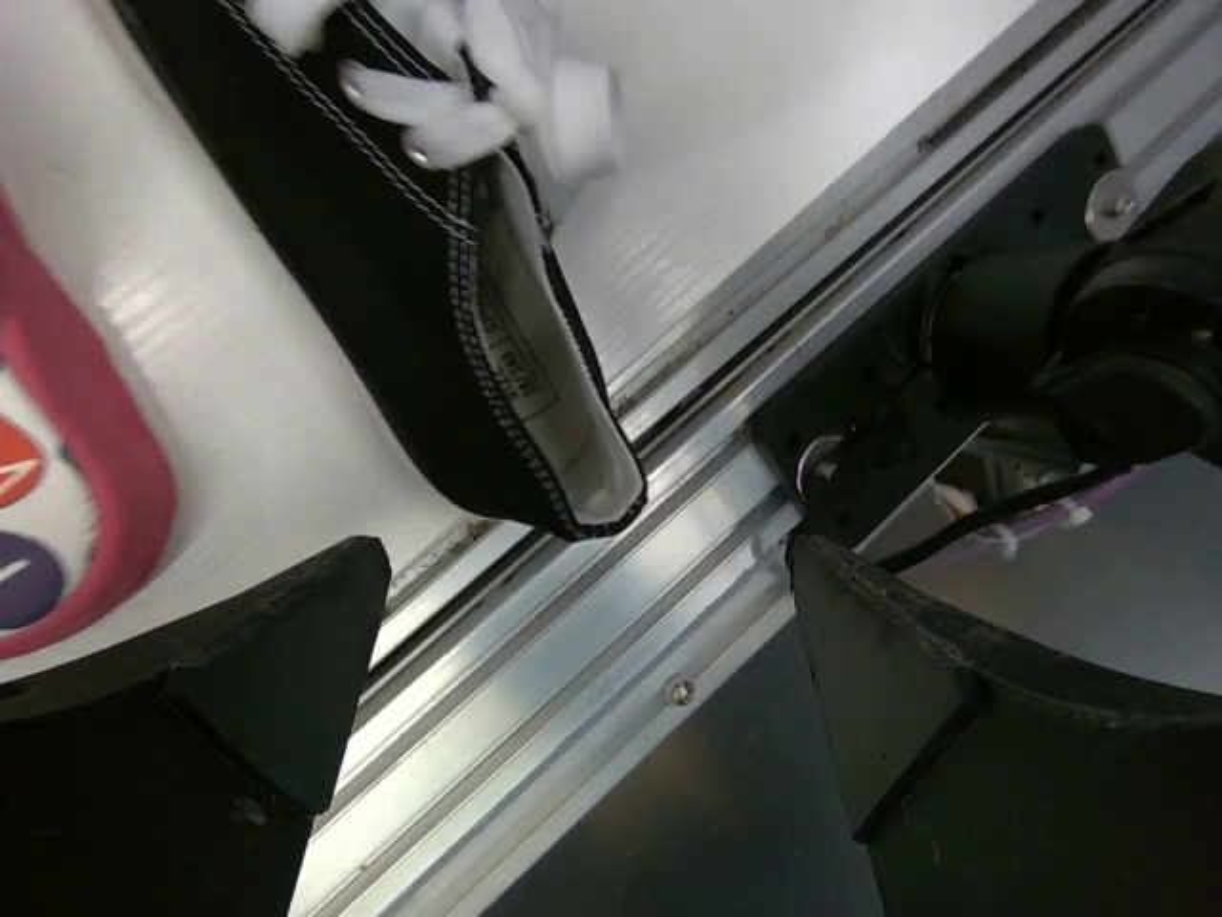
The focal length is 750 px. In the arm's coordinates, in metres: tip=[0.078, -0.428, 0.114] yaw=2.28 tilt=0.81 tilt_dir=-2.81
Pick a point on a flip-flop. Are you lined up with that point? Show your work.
Flip-flop: pixel (86, 482)
Going straight down, the gripper lands at: (536, 513)
Gap right in the picture ≈ -0.101 m
Gap up in the picture ≈ 0.009 m
Picture right, in the arm's axes = (cos(yaw), sin(yaw)) = (cos(2.28), sin(2.28)) = (-0.651, 0.759)
Picture up, in the arm's axes = (-sin(yaw), cos(yaw)) = (-0.759, -0.651)
Move = gap right × picture right + gap up × picture up = -0.101 × (-0.651, 0.759) + 0.009 × (-0.759, -0.651) = (0.059, -0.083) m
Target = tip + move = (0.078, -0.428) + (0.059, -0.083) = (0.137, -0.511) m
Length of the move = √(0.059² + (-0.083)²) = 0.102 m
Lined up (within 0.02 m)? 0.102 ≥ 0.02, so no
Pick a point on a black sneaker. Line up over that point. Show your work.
Black sneaker: pixel (417, 249)
Going straight down, the gripper lands at: (536, 513)
Gap right in the picture ≈ -0.025 m
Gap up in the picture ≈ 0.063 m
Picture right, in the arm's axes = (cos(yaw), sin(yaw)) = (cos(2.28), sin(2.28)) = (-0.651, 0.759)
Picture up, in the arm's axes = (-sin(yaw), cos(yaw)) = (-0.759, -0.651)
Move = gap right × picture right + gap up × picture up = -0.025 × (-0.651, 0.759) + 0.063 × (-0.759, -0.651) = (-0.032, -0.060) m
Target = tip + move = (0.078, -0.428) + (-0.032, -0.060) = (0.046, -0.488) m
Length of the move = √((-0.032)² + (-0.060)²) = 0.068 m
Already lined up (within 0.02 m)? 0.068 ≥ 0.02, so no
